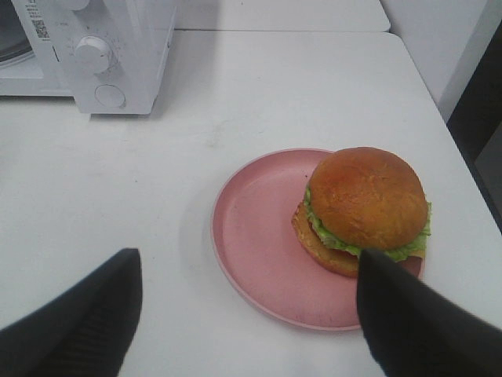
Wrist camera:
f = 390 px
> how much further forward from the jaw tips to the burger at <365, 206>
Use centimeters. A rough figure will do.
approx. 18 cm
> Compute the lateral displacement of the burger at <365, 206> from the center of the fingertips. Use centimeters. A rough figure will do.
10 cm right
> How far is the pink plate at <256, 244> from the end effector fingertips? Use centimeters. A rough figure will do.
approx. 28 cm
